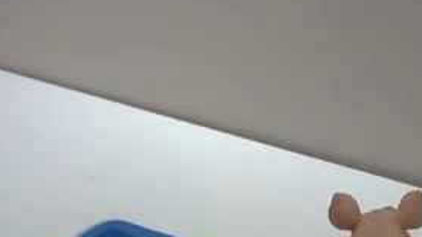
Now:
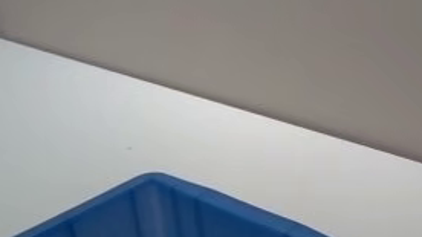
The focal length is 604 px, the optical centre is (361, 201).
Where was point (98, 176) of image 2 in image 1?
[58, 213]
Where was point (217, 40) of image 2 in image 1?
[179, 58]
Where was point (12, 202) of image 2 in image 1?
out of view
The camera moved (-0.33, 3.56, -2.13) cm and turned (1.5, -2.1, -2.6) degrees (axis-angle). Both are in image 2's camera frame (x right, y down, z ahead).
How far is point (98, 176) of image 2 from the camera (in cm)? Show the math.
Same point in image 1: (58, 213)
Lens distortion: small
Without the rotation = (58, 213) rotated by (-1.5, 2.1, 2.6) degrees = (84, 215)
Parallax in y = 215 − 176 = 39 px
Pixels from centre = 215 − 201 = 14 px
Depth = (focal length × move down − pixels from centre × move ahead) ÷ parallax = (604 × 3.56 − 14 × (-2.13)) ÷ 39 = (2150.24 − (-29.82)) ÷ 39 = 2180.06 ÷ 39 = 55.9 cm
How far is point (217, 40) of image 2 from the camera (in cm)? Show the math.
Same point in image 1: (179, 58)
Lens distortion: small
Without the rotation = (179, 58) rotated by (-1.5, 2.1, 2.6) degrees = (210, 68)
Parallax in y = 68 − 40 = 28 px
Pixels from centre = 68 − 201 = -133 px
Depth = (focal length × move down − pixels from centre × move ahead) ÷ parallax = (604 × 3.56 − (-133) × (-2.13)) ÷ 28 = (2150.24 − 283.29) ÷ 28 = 1866.95 ÷ 28 = 66.7 cm
